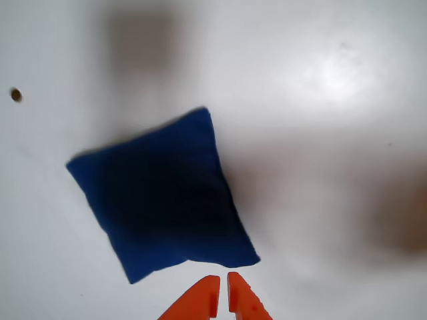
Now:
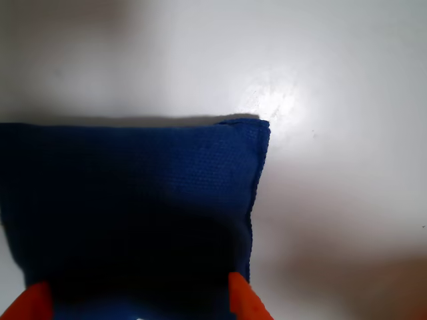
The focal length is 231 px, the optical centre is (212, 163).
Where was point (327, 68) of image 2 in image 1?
[253, 54]
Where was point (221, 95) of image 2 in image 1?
[190, 101]
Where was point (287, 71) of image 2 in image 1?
[226, 68]
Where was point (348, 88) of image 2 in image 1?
[276, 61]
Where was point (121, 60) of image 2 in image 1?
[128, 102]
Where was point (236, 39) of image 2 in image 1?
[185, 63]
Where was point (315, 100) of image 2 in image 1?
[255, 79]
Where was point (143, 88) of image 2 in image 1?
[144, 114]
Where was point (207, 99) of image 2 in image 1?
[182, 106]
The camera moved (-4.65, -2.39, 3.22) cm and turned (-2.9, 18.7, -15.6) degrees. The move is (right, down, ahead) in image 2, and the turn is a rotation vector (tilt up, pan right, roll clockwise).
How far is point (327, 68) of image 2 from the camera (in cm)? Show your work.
Match in image 1: (253, 54)
Lens distortion: small
With the camera's turn undone = (253, 54) rotated by (2.9, -18.7, 15.6) degrees = (207, 47)
Parallax in x = 207 - 327 = -120 px
Pixels from centre = 207 - 212 = -5 px
Depth = (focal length * move right - pixels from centre * move ahead) / parallax = (231 * (-4.65) - (-5) * 3.22) / (-120) = (-1074.15 - (-16.1)) / (-120) = -1058.05 / (-120) = 8.8 cm
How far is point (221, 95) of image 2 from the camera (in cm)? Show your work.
Match in image 1: (190, 101)
Lens distortion: small
With the camera's turn undone = (190, 101) rotated by (2.9, -18.7, 15.6) degrees = (130, 68)
Parallax in x = 130 - 221 = -91 px
Pixels from centre = 130 - 212 = -82 px
Depth = (focal length * move right - pixels from centre * move ahead) / parallax = (231 * (-4.65) - (-82) * 3.22) / (-91) = (-1074.15 - (-264.04)) / (-91) = -810.11 / (-91) = 8.9 cm
